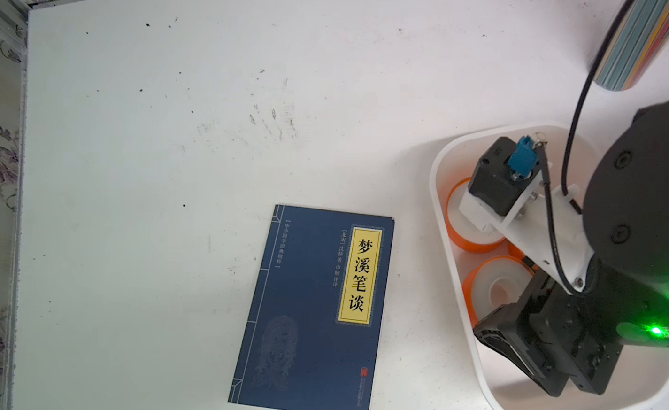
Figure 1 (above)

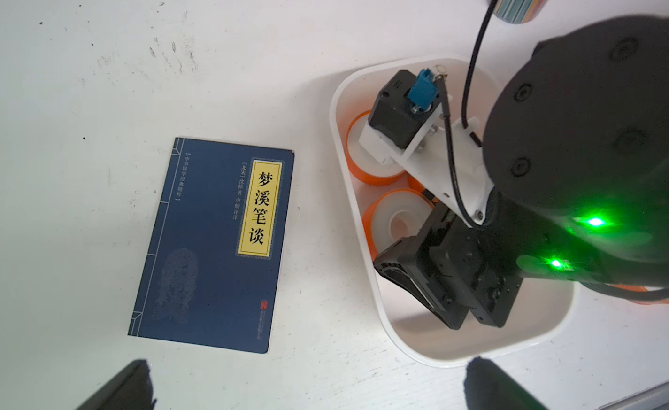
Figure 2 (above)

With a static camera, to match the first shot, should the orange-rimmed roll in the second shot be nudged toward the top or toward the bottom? Toward the bottom.
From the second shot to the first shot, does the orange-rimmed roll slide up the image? No.
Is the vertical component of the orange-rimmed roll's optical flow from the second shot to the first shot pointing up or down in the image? Down.
